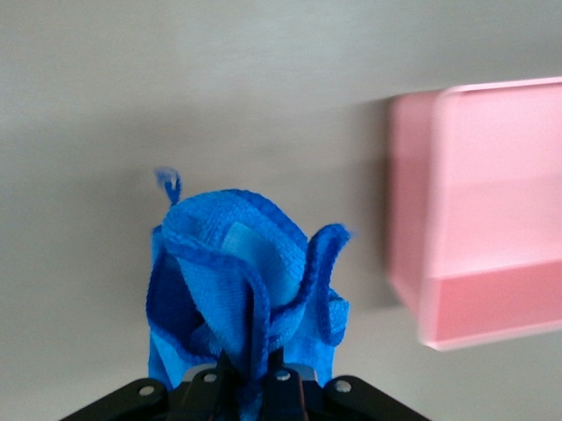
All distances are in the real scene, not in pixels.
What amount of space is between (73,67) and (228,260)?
0.258 m

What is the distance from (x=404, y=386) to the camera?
19.21 inches

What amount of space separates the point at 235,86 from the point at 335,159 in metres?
0.118

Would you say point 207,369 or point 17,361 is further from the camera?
point 17,361

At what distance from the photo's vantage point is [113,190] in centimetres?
33.8

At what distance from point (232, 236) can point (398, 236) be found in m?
0.265

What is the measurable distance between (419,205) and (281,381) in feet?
0.826

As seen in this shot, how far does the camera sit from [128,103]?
0.315 meters

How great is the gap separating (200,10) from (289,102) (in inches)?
4.20

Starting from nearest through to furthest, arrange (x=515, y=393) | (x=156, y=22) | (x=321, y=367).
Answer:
1. (x=321, y=367)
2. (x=156, y=22)
3. (x=515, y=393)

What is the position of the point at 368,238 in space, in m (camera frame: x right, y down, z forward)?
(0.097, 0.031, 0.398)

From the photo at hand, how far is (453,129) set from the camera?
369mm

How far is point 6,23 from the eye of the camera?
28.2cm

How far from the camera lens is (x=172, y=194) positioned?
13.64 inches

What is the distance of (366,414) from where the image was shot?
0.095 m

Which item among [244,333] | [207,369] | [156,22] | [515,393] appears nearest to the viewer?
[207,369]

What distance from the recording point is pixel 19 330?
1.219ft

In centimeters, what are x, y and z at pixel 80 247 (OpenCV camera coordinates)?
(-19.8, 3.7, 35.2)

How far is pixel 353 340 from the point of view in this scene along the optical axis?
1.461 ft

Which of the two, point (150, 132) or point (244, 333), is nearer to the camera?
point (244, 333)

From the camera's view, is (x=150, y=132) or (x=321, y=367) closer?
(x=321, y=367)

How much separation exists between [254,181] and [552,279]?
0.374m

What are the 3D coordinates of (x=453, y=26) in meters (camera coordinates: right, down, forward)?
(0.160, -0.171, 0.335)
